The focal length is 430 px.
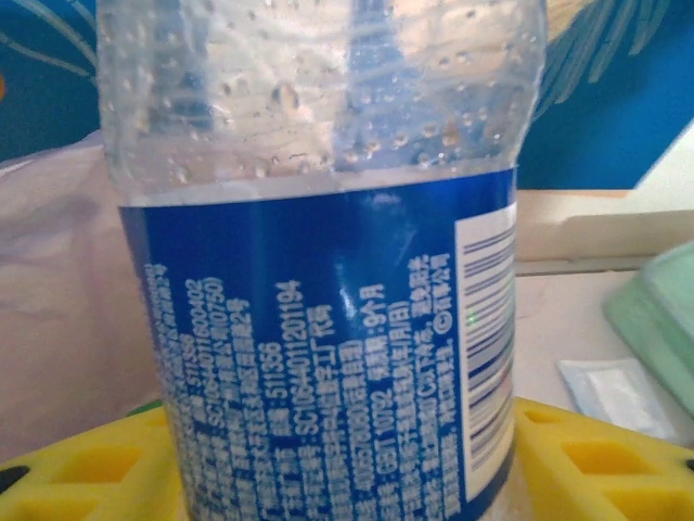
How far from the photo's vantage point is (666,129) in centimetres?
49.5

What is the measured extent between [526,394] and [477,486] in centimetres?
50.2

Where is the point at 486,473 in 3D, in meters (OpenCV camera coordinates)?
(0.021, 0.032, 0.064)

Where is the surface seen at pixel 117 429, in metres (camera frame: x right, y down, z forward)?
(-0.041, 0.030, 0.076)

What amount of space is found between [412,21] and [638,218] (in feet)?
2.318

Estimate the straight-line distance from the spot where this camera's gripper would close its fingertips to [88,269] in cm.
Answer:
25.9

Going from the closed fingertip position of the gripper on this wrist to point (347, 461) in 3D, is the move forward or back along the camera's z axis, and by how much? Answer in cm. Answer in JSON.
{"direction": "back", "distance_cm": 3.8}

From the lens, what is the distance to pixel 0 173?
22.0 cm

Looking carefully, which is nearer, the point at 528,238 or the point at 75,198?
the point at 75,198

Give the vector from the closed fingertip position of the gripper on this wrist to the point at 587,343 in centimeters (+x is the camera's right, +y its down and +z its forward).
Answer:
(31.6, 7.6, 46.8)

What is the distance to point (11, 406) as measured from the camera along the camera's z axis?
0.273 m

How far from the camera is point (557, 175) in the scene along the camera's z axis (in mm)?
530

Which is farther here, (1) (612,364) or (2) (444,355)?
(1) (612,364)

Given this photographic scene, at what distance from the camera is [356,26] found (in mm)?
54

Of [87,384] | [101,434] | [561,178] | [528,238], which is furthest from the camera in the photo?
[528,238]

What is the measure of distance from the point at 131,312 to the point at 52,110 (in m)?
0.197

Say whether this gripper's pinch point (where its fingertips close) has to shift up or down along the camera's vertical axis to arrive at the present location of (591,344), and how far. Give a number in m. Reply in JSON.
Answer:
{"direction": "down", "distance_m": 0.077}

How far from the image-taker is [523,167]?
0.512 metres

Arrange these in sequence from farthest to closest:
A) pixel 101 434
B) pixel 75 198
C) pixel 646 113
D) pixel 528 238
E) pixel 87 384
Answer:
1. pixel 528 238
2. pixel 646 113
3. pixel 87 384
4. pixel 75 198
5. pixel 101 434

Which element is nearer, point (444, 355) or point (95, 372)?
point (444, 355)

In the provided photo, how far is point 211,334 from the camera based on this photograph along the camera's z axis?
55mm

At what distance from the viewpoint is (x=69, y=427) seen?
0.333 meters

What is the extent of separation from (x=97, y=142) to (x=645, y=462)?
0.275 meters

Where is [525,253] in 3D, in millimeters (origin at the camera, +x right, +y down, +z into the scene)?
(272, -10, 650)

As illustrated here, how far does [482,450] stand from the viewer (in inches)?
2.47

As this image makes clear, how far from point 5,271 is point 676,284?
666 millimetres

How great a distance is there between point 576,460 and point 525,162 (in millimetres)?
491
